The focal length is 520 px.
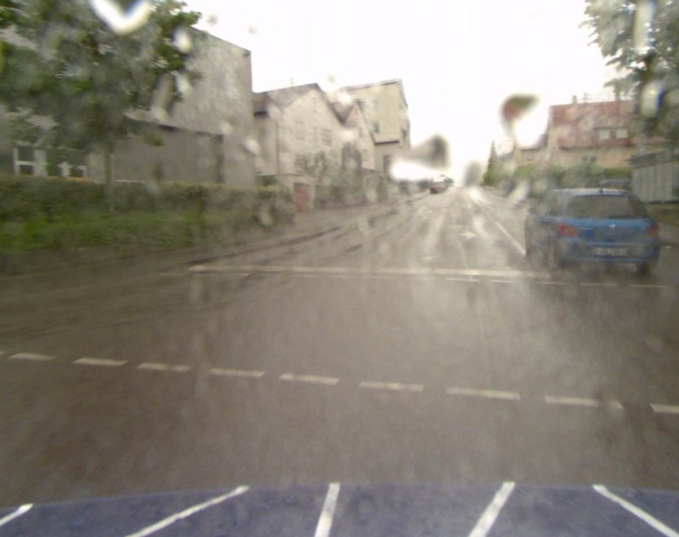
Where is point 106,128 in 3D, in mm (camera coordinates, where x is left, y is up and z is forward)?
(6122, 3672, 13168)

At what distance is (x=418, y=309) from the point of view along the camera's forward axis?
7304mm

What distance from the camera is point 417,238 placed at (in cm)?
1610

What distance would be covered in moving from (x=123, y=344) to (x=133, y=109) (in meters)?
10.6

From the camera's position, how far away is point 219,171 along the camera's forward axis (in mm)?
31861

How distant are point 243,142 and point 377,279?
26.1 m

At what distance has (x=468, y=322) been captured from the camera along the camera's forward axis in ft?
21.6

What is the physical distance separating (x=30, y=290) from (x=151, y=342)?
5099 millimetres

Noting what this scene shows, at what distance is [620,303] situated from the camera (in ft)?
24.0

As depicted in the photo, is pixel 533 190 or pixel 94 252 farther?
pixel 533 190

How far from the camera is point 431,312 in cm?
707

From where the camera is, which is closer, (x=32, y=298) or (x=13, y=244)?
(x=32, y=298)

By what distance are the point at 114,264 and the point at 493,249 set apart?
9.13 meters

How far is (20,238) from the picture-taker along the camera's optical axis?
10.8 m

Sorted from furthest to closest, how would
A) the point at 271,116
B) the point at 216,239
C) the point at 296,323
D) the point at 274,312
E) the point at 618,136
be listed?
the point at 618,136 > the point at 271,116 > the point at 216,239 > the point at 274,312 > the point at 296,323

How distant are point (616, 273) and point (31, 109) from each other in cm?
1187

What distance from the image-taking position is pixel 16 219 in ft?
39.8

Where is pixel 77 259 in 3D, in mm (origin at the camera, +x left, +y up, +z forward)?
(5885, 231, 11533)

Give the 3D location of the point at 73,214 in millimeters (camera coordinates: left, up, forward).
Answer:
(6951, 1439, 13322)

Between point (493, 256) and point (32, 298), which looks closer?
point (32, 298)

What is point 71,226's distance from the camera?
12.3 m

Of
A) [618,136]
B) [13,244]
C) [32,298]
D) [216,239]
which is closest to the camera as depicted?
[32,298]

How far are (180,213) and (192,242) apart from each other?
72.4 inches
